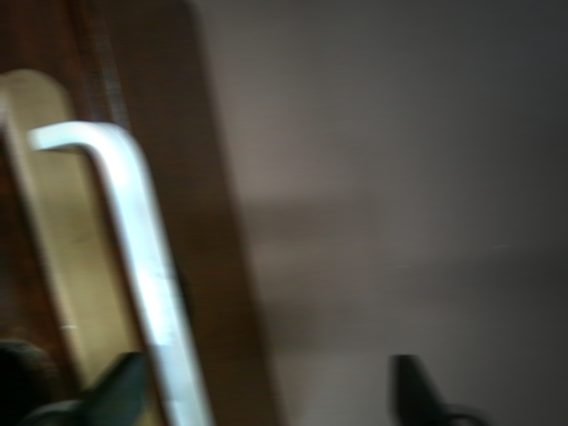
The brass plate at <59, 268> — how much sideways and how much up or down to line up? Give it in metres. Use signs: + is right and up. (-0.069, 0.047)
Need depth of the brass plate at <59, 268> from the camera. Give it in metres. 0.140
